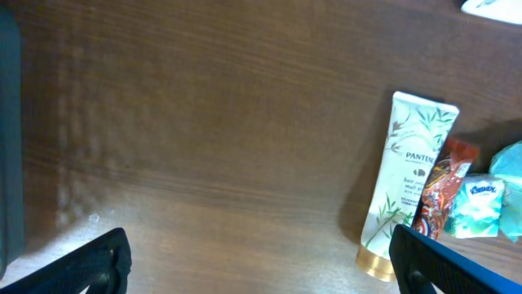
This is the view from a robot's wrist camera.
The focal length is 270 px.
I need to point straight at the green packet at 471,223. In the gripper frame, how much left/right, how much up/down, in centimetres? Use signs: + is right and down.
(25.1, 14.7)

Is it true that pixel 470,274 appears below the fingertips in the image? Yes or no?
Yes

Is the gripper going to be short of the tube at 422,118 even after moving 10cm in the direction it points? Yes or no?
Yes

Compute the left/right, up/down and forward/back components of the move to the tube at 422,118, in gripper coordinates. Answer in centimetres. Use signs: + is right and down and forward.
(18.1, 2.8, 21.1)

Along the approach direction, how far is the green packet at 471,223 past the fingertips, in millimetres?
172

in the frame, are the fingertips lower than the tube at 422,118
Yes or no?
Yes

